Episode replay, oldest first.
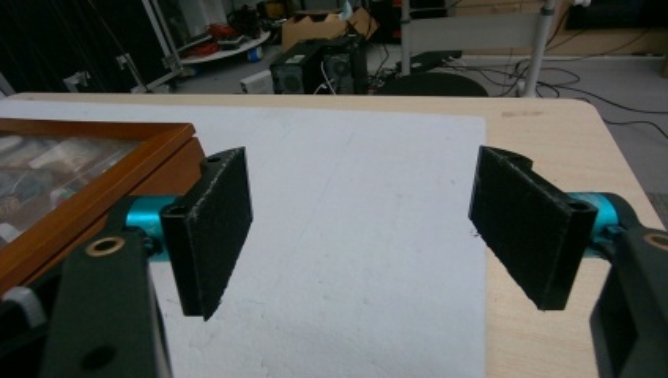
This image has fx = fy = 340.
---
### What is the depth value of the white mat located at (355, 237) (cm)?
That's 23.9 cm.

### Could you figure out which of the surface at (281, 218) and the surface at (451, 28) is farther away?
That's the surface at (451, 28).

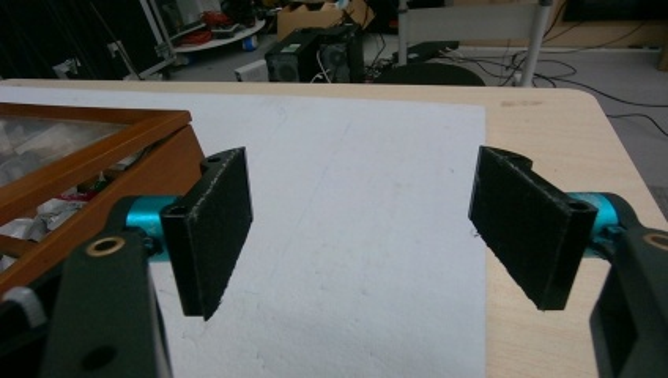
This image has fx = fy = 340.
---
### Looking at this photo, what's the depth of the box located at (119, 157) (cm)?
The depth is 21.4 cm.

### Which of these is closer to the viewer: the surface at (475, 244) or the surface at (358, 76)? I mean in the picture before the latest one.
The surface at (475, 244), by the look of it.

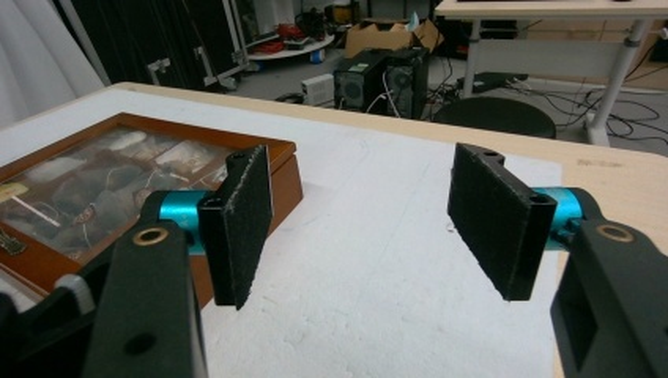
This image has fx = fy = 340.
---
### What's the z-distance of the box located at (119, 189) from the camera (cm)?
The box located at (119, 189) sits about 29.3 cm away.

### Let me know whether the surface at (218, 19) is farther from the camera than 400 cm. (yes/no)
no

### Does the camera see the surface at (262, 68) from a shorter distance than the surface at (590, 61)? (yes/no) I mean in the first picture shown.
no

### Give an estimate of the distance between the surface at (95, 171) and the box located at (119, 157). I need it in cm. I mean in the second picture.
approx 1.7 cm

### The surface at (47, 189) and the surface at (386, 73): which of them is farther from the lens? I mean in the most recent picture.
The surface at (386, 73), by depth.

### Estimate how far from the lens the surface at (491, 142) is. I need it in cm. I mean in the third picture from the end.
About 34.2 cm from the camera.

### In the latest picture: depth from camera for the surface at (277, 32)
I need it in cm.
279.8 cm from the camera.

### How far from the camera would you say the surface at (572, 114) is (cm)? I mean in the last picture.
182.7 cm or so.

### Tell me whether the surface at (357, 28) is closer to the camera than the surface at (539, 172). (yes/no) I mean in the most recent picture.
no

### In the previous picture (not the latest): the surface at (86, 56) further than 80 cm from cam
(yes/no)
yes

